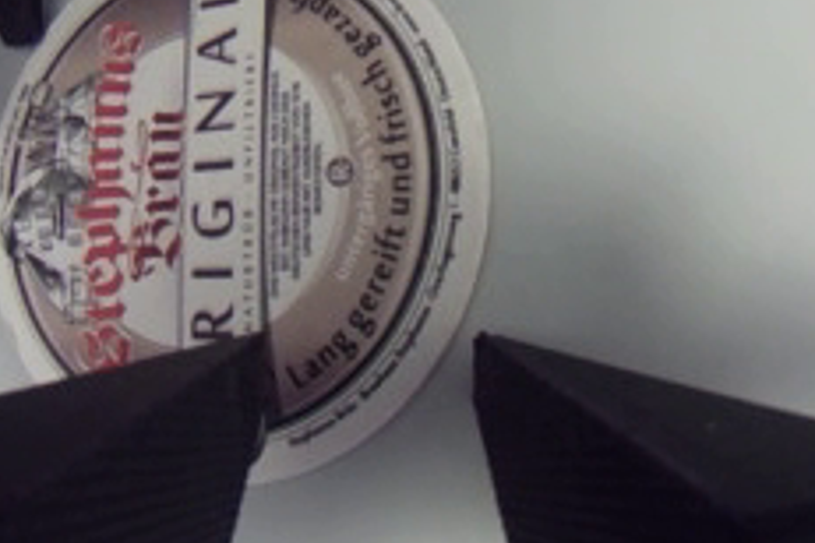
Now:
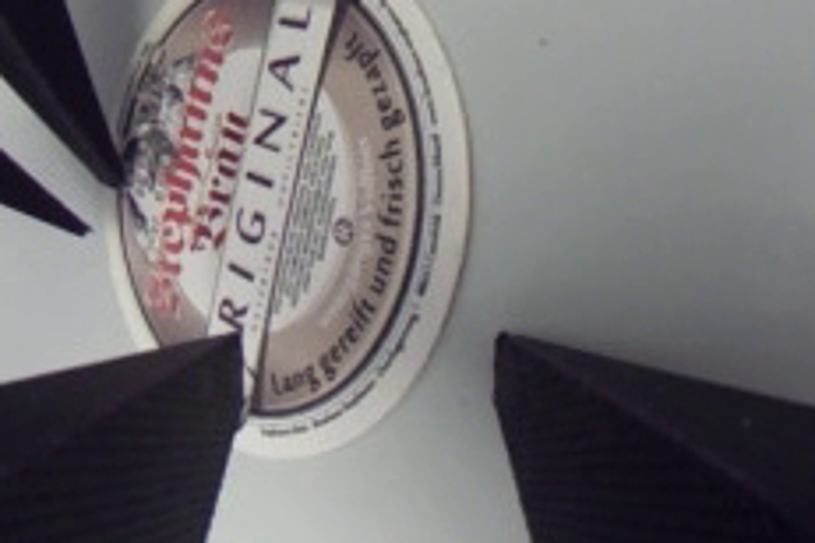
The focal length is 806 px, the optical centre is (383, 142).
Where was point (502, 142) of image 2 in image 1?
[286, 225]
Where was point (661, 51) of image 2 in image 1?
[446, 165]
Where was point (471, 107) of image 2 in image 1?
[260, 188]
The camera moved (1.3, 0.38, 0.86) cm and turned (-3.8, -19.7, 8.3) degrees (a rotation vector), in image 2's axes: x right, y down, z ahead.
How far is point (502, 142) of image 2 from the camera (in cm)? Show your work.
Same point in image 1: (286, 225)
Lens distortion: small
With the camera's turn undone = (286, 225) rotated by (3.8, 19.7, -8.3) degrees = (575, 165)
Shift in x = 575 - 502 = 73 px
Pixels from centre = 575 - 383 = 192 px
Depth = (focal length * move right - pixels from centre * move ahead) / shift = (806 * 1.3 - 192 * 0.86) / 73 = (1047.8 - 165.12) / 73 = 882.68 / 73 = 12.1 cm
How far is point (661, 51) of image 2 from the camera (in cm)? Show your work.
Same point in image 1: (446, 165)
Lens distortion: too large to triangulate
Estimated depth: about 10.9 cm
